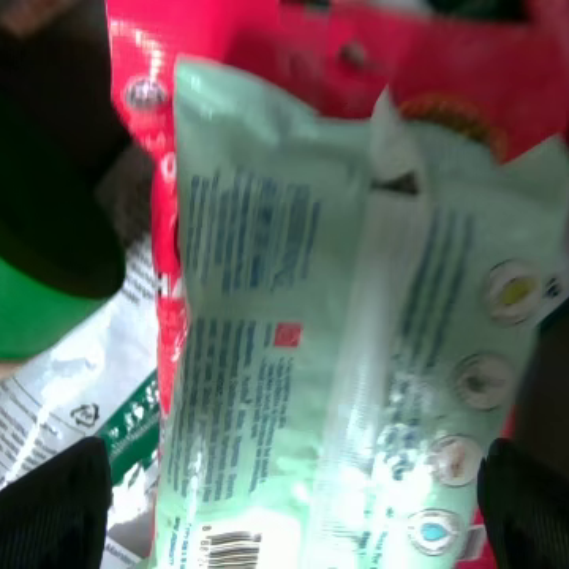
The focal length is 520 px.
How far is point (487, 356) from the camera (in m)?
0.10
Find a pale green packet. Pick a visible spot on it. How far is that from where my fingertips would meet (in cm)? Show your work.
Where the fingertips would meet: at (287, 466), depth ≈ 9.5 cm
Pale green packet: at (362, 285), depth ≈ 9.9 cm
Ahead = object depth - fingertip depth = 9.9 - 9.5 = 0.4 cm
Right of the fingertips ≈ 1.5 cm
Down from the fingertips ≈ -3.4 cm
Distance = sqrt(ahead^2 + right^2 + down^2) = sqrt(0.4^2 + 1.5^2 + (-3.4)^2) = 3.7 cm
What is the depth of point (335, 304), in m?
0.10
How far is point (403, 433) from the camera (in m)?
0.11
